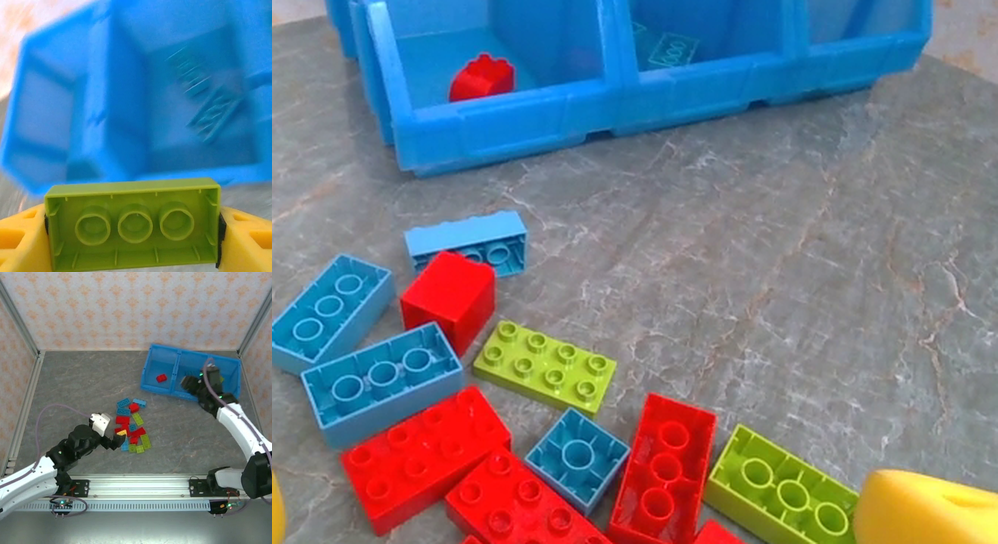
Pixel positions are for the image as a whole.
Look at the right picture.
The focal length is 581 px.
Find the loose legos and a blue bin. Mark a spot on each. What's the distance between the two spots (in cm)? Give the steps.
Loose legos: at (531, 518), depth ≈ 21.9 cm
Blue bin: at (524, 127), depth ≈ 37.3 cm
Gap across the image ≈ 19.0 cm
Depth gap = 37.3 - 21.9 = 15.4 cm
Straight-line distance = √(gap across the image² + depth gap²) = √(19.0² + 15.4²) = 24.5 cm
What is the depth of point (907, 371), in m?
0.308
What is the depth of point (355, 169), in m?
0.389
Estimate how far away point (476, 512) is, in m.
0.221
